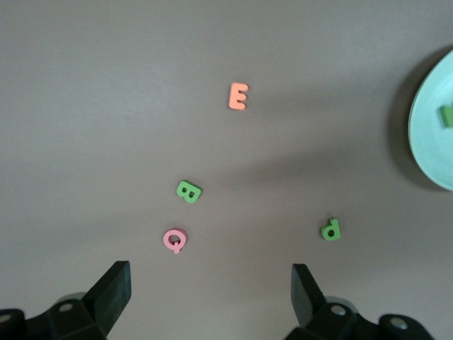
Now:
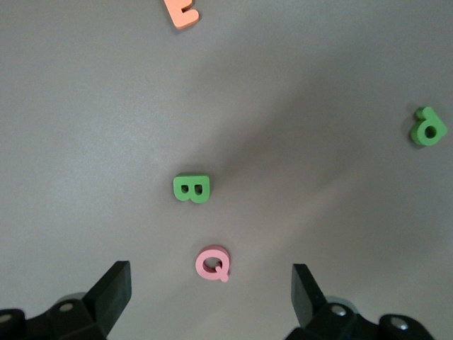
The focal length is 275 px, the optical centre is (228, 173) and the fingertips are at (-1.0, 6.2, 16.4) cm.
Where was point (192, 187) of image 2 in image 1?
[188, 191]
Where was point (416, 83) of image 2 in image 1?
[337, 203]
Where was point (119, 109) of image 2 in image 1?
[173, 129]
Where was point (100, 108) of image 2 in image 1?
[163, 123]
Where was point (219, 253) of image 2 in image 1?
[181, 235]
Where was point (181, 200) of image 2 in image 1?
[178, 194]
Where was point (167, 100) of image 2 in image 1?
[203, 138]
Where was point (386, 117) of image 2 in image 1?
[313, 212]
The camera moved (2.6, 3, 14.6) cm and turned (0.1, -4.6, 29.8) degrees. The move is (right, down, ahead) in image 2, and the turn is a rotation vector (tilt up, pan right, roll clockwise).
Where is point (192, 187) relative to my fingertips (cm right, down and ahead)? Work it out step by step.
Match in image 1: (188, 191)
Lens distortion: small
Without the rotation = (188, 191) rotated by (-0.1, 4.6, -29.8) degrees = (224, 203)
Disparity in x = 224 − 192 = 32 px
Pixels from centre = 224 − 228 = -4 px
Depth = (focal length × move right − pixels from centre × move ahead) ÷ disparity = (275 × 2.6 − (-4) × 14.6) ÷ 32 = (715 − (-58.4)) ÷ 32 = 773.4 ÷ 32 = 24.2 cm
Right of the camera = (x − centre x) × depth ÷ focal length = (192 − 228) × 24.2 ÷ 275 = -3.2 cm
Down from the camera = (y − centre y) × depth ÷ focal length = (187 − 173) × 24.2 ÷ 275 = 1.2 cm
From the fingertips = (right, down, depth) − fingertips = (-3.2, 1.2, 24.2) − (-1.0, 6.2, 16.4) = (-2.2, -5.0, 7.8) cm
Between the fingers? no
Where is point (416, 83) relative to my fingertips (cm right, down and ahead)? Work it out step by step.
Match in image 1: (337, 203)
Lens distortion: small
Without the rotation = (337, 203) rotated by (-0.1, 4.6, -29.8) degrees = (363, 139)
Disparity in y = 139 − 83 = 56 px
Pixels from centre = 139 − 173 = -34 px
Depth = (focal length × move down − pixels from centre × move ahead) ÷ disparity = (275 × 3 − (-34) × 14.6) ÷ 56 = (825 − (-496.4)) ÷ 56 = 1321.4 ÷ 56 = 23.6 cm
Right of the camera ≈ 16.3 cm
Down from the camera ≈ -7.7 cm
From the fingertips = (right, down, depth) − fingertips = (16.3, -7.7, 23.6) − (-1.0, 6.2, 16.4) = (17.3, -13.9, 7.2) cm
Between the fingers? no
